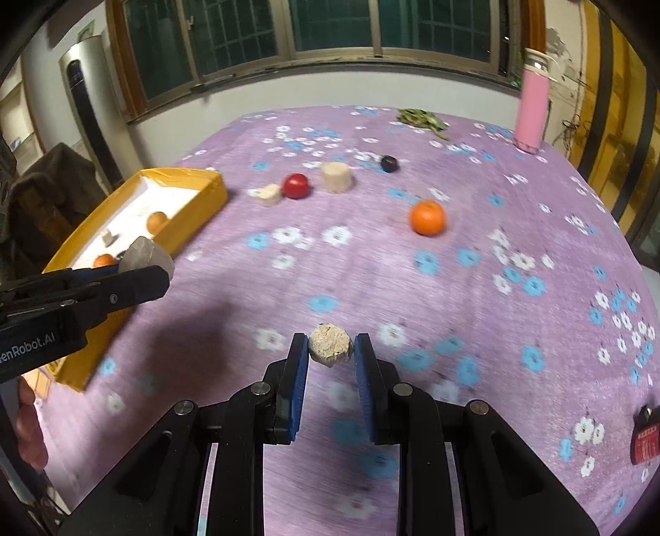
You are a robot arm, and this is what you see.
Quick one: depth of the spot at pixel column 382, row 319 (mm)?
178
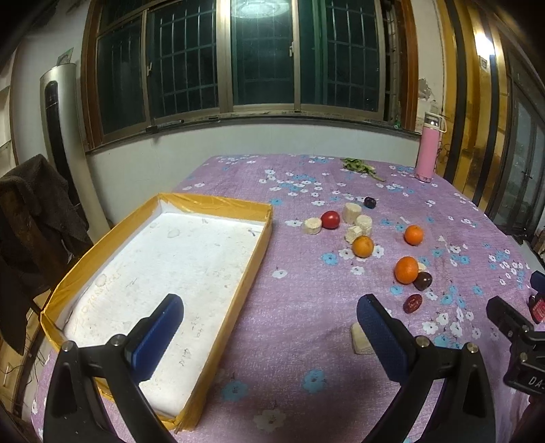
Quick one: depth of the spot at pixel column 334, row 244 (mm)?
303
